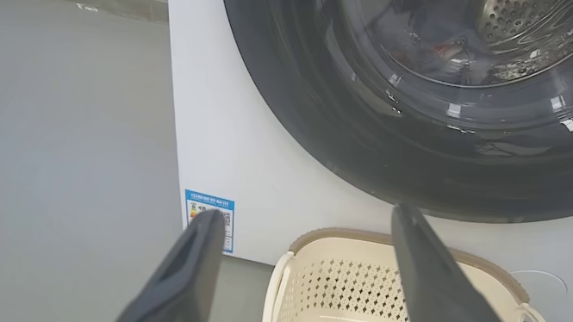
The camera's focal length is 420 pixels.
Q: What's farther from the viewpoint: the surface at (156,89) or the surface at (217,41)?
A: surface at (156,89)
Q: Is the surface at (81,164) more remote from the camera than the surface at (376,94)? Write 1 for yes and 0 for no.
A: 1
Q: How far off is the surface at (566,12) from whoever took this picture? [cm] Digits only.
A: 35
